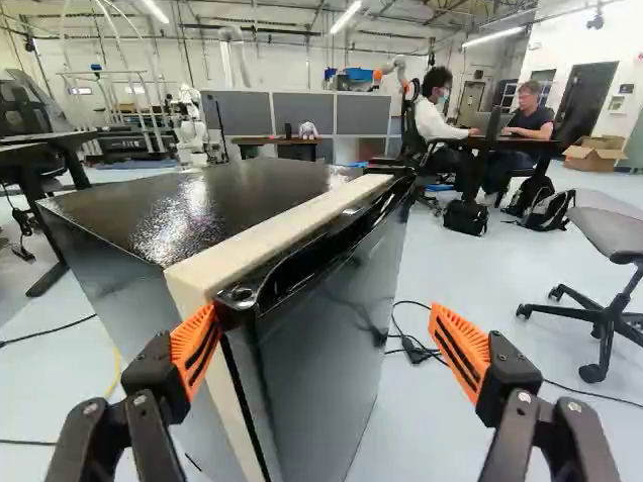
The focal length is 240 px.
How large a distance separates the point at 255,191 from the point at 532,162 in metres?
3.093

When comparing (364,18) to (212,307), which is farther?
(364,18)

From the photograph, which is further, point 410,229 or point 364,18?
point 364,18

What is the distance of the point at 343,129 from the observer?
354.7 centimetres

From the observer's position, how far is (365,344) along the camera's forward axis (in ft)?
1.542

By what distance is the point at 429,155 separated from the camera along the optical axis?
7.366ft

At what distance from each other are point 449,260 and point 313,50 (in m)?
6.828

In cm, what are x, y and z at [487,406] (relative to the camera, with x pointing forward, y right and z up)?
(10.7, 7.9, -7.8)

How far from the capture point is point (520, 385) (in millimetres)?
102

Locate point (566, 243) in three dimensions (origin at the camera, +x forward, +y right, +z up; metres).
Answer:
(1.918, 2.066, -0.016)

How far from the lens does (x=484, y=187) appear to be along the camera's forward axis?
2.641 m

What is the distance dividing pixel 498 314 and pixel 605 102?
658.2 cm

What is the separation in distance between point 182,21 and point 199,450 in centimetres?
755.6

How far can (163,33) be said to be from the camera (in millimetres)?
5387

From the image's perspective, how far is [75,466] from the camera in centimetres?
7.7

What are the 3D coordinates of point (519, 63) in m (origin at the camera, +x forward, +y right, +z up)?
(5.813, 4.918, 4.435)

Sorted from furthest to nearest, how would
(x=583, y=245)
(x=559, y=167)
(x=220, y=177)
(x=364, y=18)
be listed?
(x=364, y=18), (x=559, y=167), (x=583, y=245), (x=220, y=177)

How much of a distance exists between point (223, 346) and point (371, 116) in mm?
3991

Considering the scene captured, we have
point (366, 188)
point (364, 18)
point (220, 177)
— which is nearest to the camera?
point (366, 188)

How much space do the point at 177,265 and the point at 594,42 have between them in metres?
8.038

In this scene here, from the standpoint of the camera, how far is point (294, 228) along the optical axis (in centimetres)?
25.1

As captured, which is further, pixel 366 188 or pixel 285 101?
pixel 285 101

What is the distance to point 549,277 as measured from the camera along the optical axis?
151.3cm
